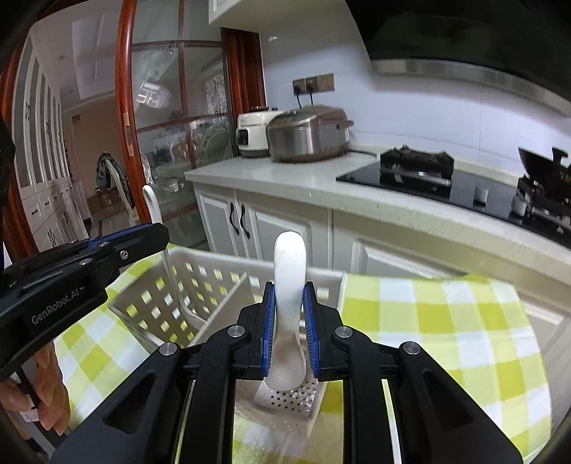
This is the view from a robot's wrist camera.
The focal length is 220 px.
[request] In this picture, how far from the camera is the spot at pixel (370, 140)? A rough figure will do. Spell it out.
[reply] Eighty-eight centimetres
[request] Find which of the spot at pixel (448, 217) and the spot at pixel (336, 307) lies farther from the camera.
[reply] The spot at pixel (448, 217)
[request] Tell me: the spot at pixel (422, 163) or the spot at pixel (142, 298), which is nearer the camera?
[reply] The spot at pixel (142, 298)
